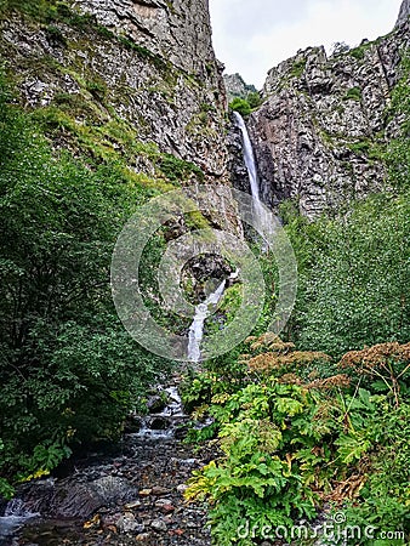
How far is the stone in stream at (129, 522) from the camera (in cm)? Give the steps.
Edge pixels: (122, 514), (139, 532)
Physical size ≈ 28.1 cm
Size in the image = sqrt((139 - 122)^2 + (532 - 514)^2) = 25 px
Focal length ≈ 400 px
Depth = focal length * physical size / size in the image = 400 * 28.1 / 25 = 449.6 cm
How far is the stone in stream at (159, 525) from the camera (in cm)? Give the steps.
Edge pixels: (150, 525), (166, 525)
Physical size ≈ 18.7 cm
Size in the image = 166 - 150 = 16 px
Depth = focal length * physical size / size in the image = 400 * 18.7 / 16 = 467.5 cm
